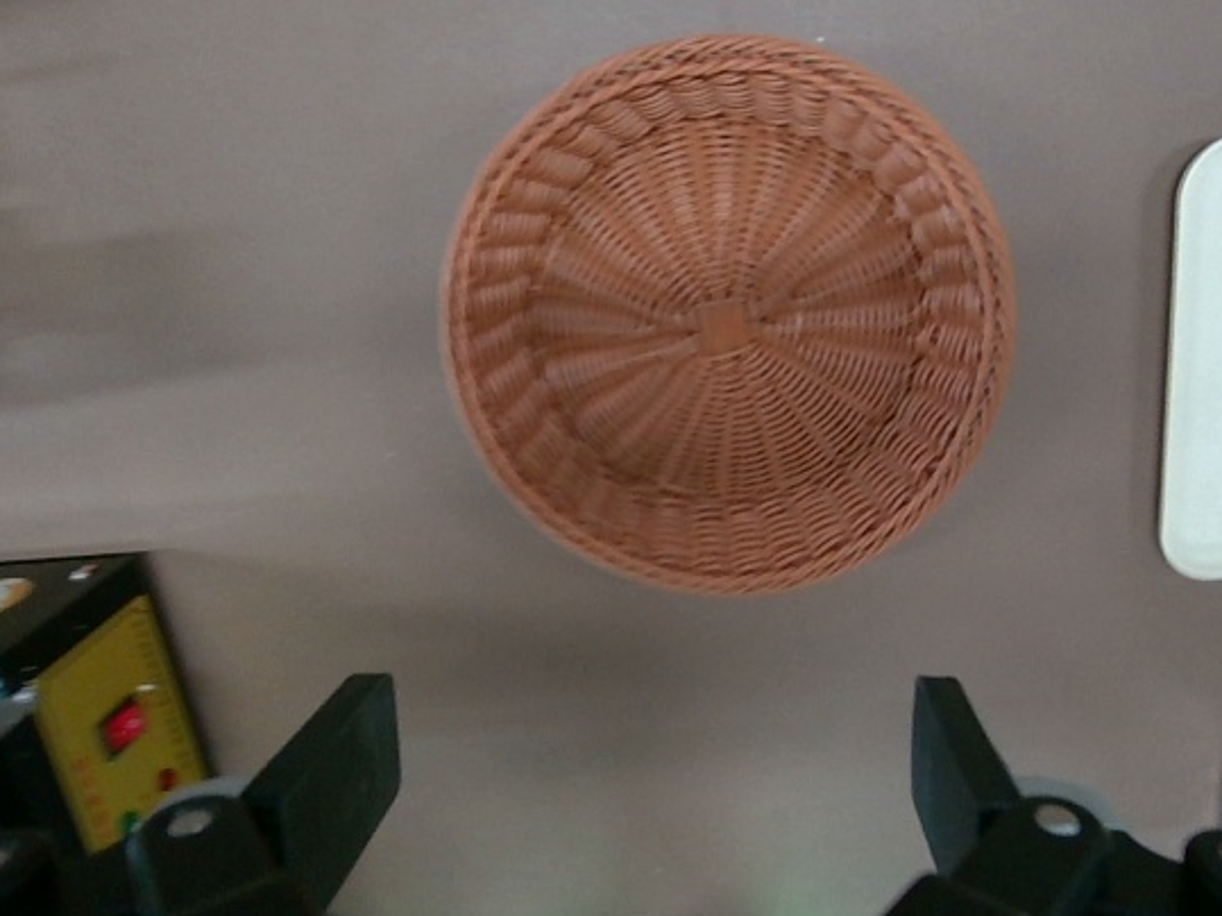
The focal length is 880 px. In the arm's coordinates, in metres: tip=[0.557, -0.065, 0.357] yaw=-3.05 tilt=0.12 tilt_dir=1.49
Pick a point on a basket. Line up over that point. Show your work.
Basket: pixel (726, 318)
Spot straight below the gripper: (714, 328)
Error right in the picture ≈ 0.007 m
Error up in the picture ≈ 0.006 m
Picture right, in the arm's axes = (cos(yaw), sin(yaw)) = (cos(-3.05), sin(-3.05)) = (-0.996, -0.091)
Picture up, in the arm's axes = (-sin(yaw), cos(yaw)) = (0.091, -0.996)
Move = error right × picture right + error up × picture up = 0.007 × (-0.996, -0.091) + 0.006 × (0.091, -0.996) = (-0.006, -0.007) m
Goal = tip + move = (0.557, -0.065) + (-0.006, -0.007) = (0.551, -0.072) m
Distance to move = √((-0.006)² + (-0.007)²) = 0.009 m
Lined up before moving (within 0.02 m)? 0.009 < 0.02, so yes
